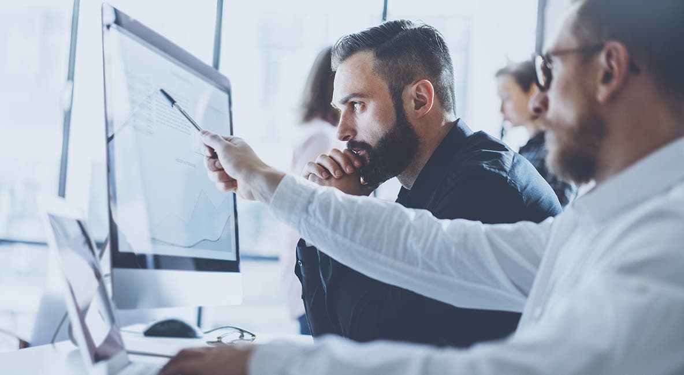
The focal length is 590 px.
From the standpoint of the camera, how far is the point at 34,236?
4707 mm

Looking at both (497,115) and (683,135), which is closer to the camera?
(683,135)

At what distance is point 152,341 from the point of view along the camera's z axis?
3.85 feet

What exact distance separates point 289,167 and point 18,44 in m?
4.78

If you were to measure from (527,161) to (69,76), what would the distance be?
362 cm

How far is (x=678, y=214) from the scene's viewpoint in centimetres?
57

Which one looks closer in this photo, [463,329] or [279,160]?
[463,329]

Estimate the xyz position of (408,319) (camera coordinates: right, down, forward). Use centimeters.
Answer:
(13, 26, 118)

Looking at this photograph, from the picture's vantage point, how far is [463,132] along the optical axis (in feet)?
5.24

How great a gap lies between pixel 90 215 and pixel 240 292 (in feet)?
6.37

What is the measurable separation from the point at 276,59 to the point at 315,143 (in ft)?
10.9

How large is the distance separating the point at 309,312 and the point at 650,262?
0.90m

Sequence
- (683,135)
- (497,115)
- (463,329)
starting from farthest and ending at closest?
1. (497,115)
2. (463,329)
3. (683,135)

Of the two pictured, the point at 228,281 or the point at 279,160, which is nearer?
the point at 228,281

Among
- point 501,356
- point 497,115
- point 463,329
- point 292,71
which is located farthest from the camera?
point 292,71

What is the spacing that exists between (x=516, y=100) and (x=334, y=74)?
90 cm

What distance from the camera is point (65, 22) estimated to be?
166 inches

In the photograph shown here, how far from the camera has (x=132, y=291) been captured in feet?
3.10

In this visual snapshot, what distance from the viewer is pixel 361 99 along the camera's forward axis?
1.65 m

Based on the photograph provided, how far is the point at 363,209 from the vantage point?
99 centimetres

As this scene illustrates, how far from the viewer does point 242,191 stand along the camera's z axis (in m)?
1.10

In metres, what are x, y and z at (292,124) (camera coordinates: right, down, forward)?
(-0.21, -0.27, 2.50)

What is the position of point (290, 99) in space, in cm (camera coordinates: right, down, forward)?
(-41, -70, 473)
